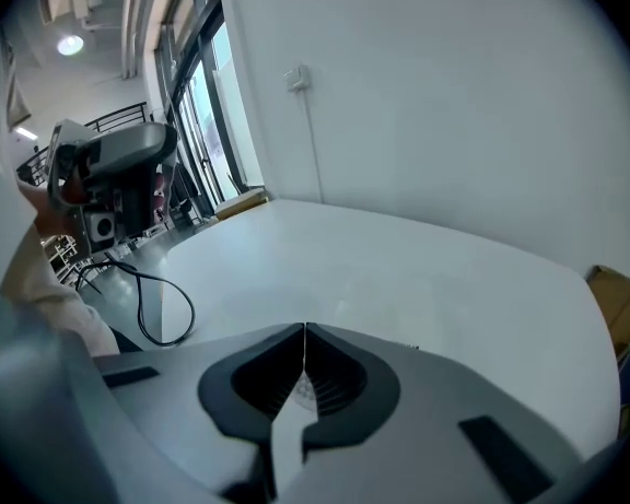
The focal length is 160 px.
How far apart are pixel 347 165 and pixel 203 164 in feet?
7.636

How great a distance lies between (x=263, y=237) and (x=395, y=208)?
422mm

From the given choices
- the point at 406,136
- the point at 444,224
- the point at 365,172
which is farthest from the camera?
the point at 365,172

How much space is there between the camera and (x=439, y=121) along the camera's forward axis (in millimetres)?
280

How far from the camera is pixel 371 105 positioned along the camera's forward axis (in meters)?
0.354

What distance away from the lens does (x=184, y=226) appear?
303.3 centimetres

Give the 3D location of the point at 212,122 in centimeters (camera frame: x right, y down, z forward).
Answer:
(-110.3, -139.2, 131.3)

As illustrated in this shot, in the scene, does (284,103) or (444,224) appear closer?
(444,224)

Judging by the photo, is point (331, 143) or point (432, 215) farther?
point (331, 143)

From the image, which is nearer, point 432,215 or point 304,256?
point 304,256

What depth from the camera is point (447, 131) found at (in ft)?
0.922

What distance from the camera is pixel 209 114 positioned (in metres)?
1.266

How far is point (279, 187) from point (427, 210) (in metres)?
0.652

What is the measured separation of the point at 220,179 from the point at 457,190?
2366 millimetres

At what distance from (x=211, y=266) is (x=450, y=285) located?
0.518 metres

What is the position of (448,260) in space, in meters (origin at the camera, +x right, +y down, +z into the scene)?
(0.250, 0.018, 0.262)

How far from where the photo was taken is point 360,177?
51.0cm

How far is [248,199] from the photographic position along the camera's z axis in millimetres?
785

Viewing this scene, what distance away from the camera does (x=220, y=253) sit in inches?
17.57

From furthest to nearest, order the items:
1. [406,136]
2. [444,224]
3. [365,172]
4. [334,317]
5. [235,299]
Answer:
[365,172]
[444,224]
[406,136]
[235,299]
[334,317]

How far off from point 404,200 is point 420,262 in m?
0.265

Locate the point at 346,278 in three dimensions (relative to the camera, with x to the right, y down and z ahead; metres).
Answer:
(0.054, 0.046, 0.284)

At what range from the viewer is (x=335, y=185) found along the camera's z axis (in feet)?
1.932
